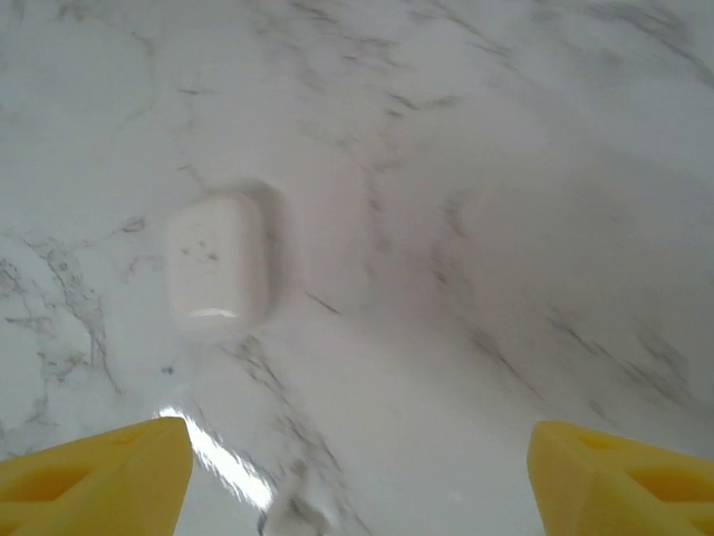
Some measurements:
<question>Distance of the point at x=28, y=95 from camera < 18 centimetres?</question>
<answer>no</answer>
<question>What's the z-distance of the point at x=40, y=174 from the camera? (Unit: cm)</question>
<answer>23.1 centimetres</answer>
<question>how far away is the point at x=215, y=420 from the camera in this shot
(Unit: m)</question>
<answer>0.186 metres</answer>
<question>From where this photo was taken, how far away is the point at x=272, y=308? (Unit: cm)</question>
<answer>18.8 centimetres</answer>
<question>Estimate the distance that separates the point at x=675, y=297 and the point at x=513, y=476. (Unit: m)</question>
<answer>0.085 metres</answer>
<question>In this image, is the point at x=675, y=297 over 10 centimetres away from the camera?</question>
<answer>yes</answer>
